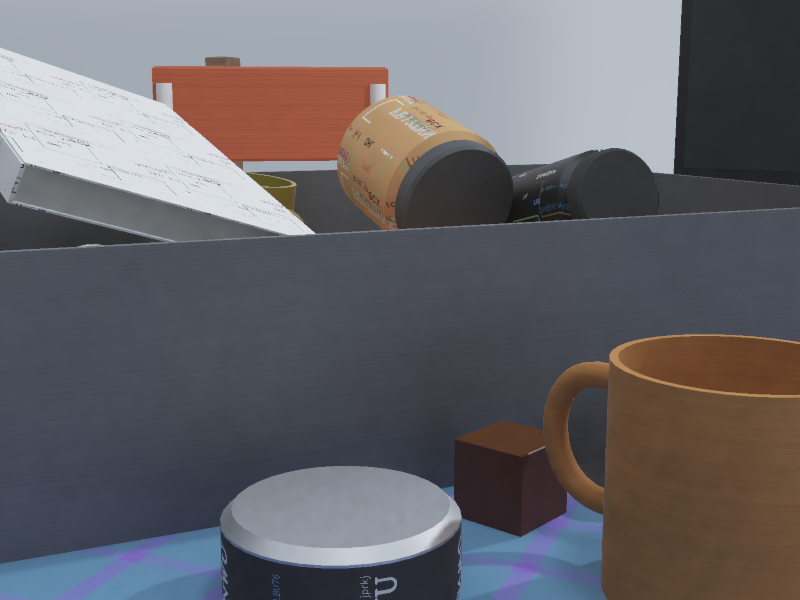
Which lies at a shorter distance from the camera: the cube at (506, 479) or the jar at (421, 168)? the cube
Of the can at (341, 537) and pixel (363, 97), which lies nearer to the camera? the can at (341, 537)
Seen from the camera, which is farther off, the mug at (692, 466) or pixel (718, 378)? pixel (718, 378)
